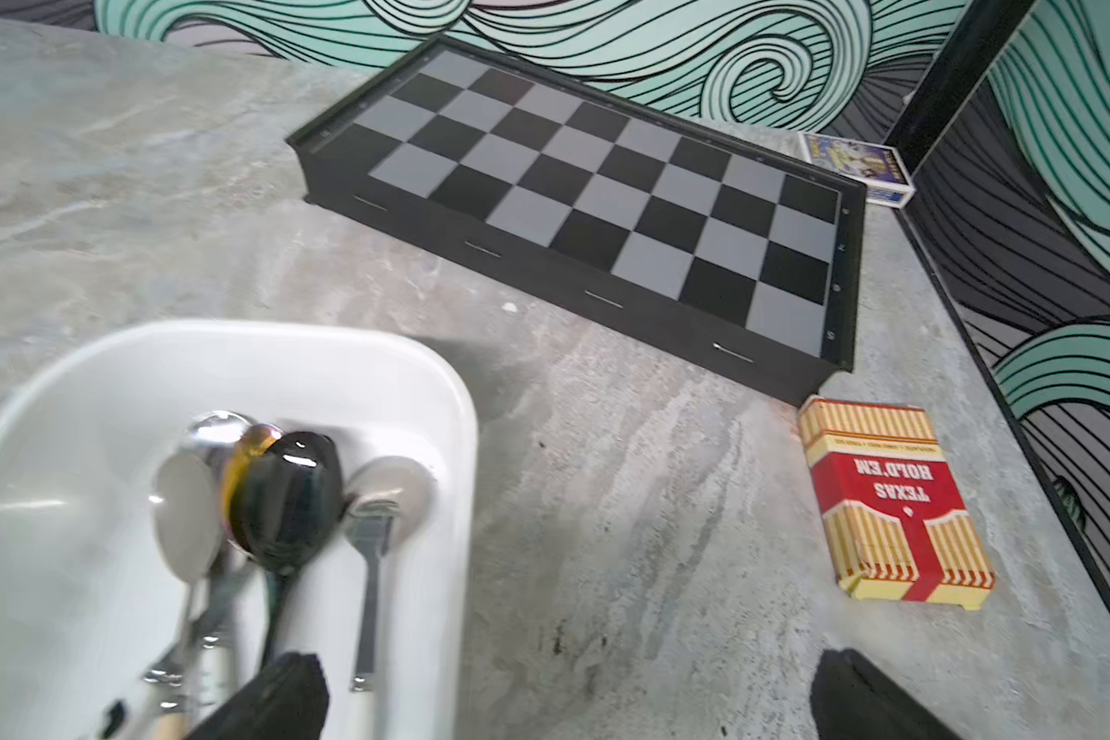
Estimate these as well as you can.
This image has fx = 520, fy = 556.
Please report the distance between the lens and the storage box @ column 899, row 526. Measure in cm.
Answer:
24.8 cm
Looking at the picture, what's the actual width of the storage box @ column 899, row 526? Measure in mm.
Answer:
72 mm
